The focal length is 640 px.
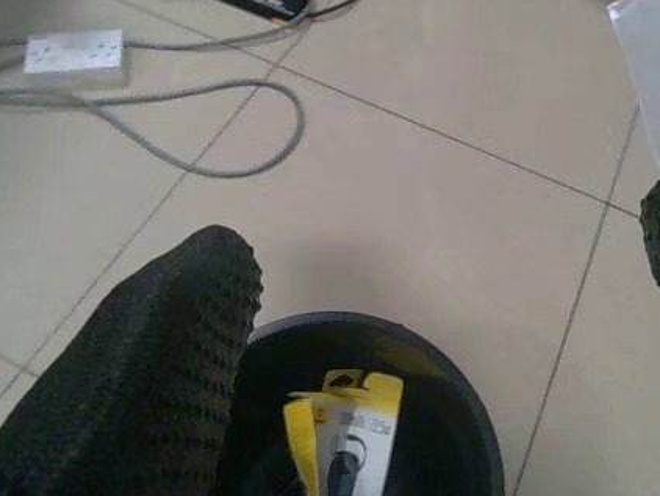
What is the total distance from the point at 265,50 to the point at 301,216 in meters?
0.318

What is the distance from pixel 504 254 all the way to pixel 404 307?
0.536 feet

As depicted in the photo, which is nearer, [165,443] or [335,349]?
[165,443]

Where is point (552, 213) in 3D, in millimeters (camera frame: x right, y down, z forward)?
(324, -50, 894)

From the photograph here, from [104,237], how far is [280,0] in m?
0.490

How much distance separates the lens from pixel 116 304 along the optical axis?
7.8 cm

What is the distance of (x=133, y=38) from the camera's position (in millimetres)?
1028

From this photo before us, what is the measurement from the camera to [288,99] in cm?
97.9

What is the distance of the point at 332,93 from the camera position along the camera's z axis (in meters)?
0.987

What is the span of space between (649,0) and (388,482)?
0.601 meters

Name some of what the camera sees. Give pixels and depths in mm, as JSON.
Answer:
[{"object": "bin", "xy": [435, 387], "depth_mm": 556}]

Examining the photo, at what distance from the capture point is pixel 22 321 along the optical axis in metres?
0.815

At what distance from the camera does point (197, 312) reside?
8.1 centimetres

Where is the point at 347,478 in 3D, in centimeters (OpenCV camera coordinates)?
(1.8, 20.3, 58.2)

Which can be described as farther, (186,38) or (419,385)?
(186,38)

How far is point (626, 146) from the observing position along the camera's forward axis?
95.5 centimetres

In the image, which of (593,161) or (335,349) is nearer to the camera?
(335,349)

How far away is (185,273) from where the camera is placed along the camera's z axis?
3.27 inches
